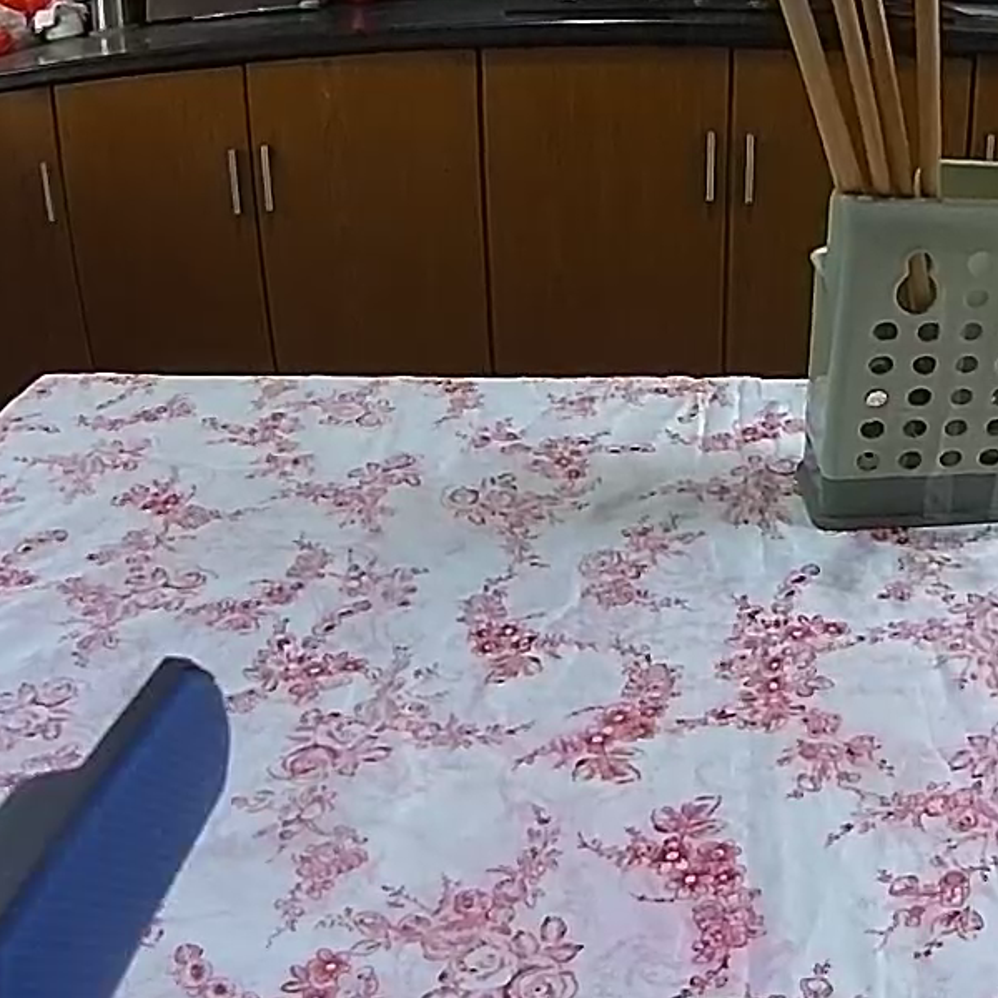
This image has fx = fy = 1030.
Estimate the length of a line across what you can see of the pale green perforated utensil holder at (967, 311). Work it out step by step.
Physical span ≈ 15.0 cm
Edges: (963, 522), (988, 163)
Apparent span = √((988 − 963)² + (522 − 163)²) = 360 px
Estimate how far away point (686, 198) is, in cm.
150.6
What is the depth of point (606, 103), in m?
1.449
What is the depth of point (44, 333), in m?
1.582
